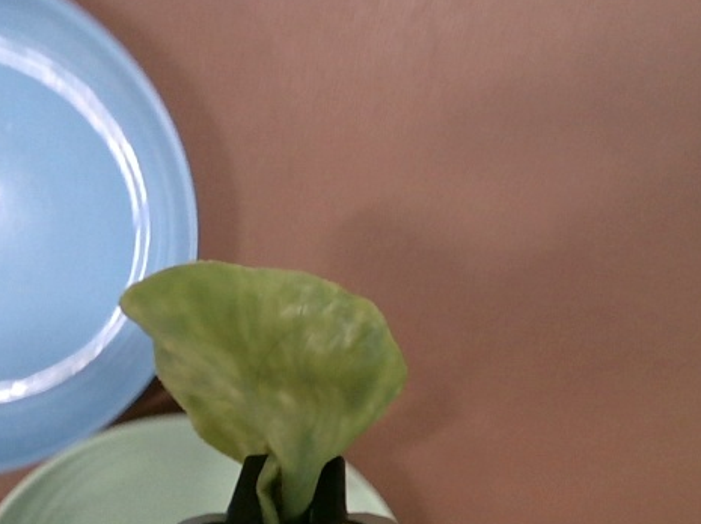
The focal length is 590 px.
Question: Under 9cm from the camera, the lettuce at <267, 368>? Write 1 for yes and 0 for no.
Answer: 0

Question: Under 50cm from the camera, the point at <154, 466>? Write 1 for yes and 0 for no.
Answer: 1

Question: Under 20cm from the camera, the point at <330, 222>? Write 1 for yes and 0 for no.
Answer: 0

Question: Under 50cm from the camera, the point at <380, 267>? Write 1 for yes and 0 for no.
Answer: 1

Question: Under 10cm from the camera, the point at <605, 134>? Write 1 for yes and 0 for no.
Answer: 0

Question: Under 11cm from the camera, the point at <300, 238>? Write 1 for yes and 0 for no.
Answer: 0

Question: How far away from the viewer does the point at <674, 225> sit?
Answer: 27cm

